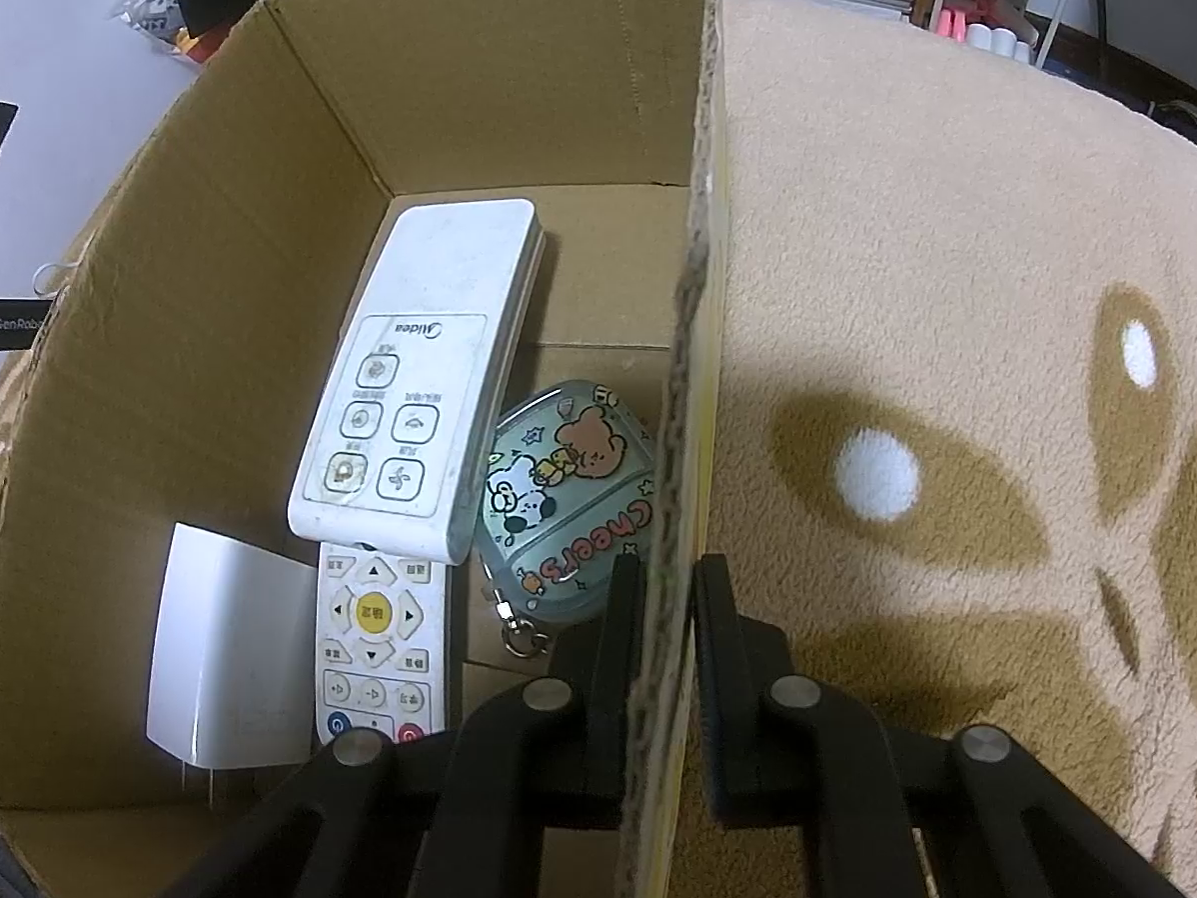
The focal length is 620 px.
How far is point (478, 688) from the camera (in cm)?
15.7
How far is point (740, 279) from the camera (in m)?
0.21
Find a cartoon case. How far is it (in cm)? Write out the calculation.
Position in the image: (568, 492)
Edges: (544, 633), (591, 381)
Apparent span = √((591 - 544)² + (633 - 381)²) = 256 px
Physical span ≈ 6.6 cm
Distance = focal length × physical span / apparent span = 620 × 6.6 / 256 = 16.0 cm
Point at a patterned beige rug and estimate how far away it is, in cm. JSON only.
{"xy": [1068, 351], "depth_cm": 19.0}
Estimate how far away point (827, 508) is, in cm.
17.4
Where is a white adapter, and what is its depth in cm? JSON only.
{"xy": [225, 652], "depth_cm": 11.7}
